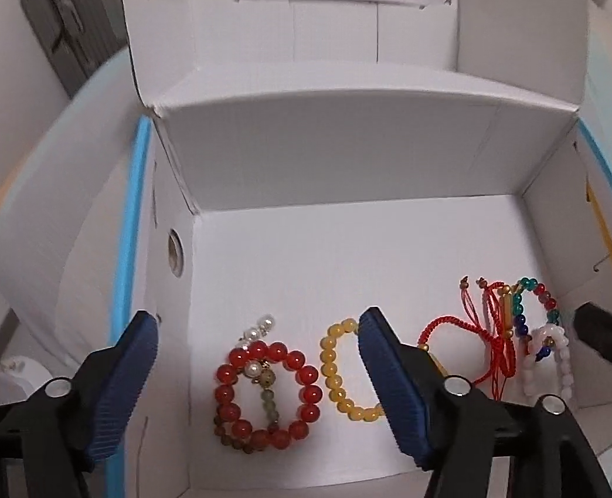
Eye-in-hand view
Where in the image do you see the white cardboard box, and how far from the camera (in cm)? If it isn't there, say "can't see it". (348,243), 29.1 cm
